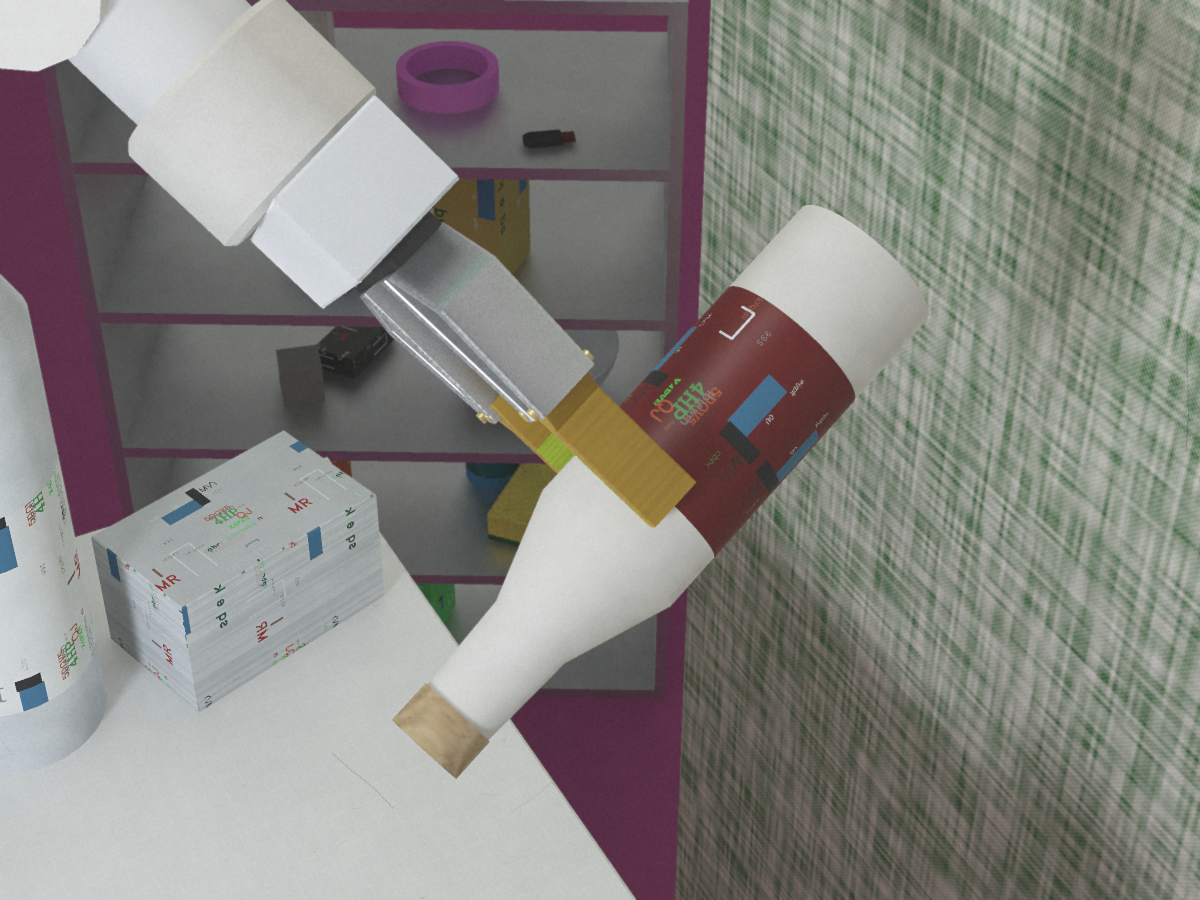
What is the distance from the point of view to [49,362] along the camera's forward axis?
270.4 centimetres

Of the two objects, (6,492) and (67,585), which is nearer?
(6,492)

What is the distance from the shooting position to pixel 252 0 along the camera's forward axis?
173.1 cm

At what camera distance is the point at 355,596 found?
1083 millimetres

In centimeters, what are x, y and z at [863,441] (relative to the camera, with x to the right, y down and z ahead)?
(14.6, -0.5, 115.4)

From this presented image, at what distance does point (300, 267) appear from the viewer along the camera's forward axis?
718 millimetres

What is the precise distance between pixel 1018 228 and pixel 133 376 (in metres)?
1.289

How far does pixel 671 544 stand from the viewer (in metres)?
0.701

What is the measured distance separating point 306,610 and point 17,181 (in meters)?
2.167

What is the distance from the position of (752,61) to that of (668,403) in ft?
1.560

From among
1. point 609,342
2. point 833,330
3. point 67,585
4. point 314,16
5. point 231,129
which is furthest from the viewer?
point 609,342

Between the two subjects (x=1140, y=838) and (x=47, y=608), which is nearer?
(x=47, y=608)

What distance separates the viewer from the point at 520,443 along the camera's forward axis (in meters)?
2.040

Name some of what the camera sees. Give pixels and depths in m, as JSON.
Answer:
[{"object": "box", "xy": [240, 568], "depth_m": 1.013}]

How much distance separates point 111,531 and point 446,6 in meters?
0.816

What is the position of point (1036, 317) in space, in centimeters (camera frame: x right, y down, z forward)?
(20.4, -6.2, 97.2)

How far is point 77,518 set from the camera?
8.074 feet

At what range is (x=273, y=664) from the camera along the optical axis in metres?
1.059
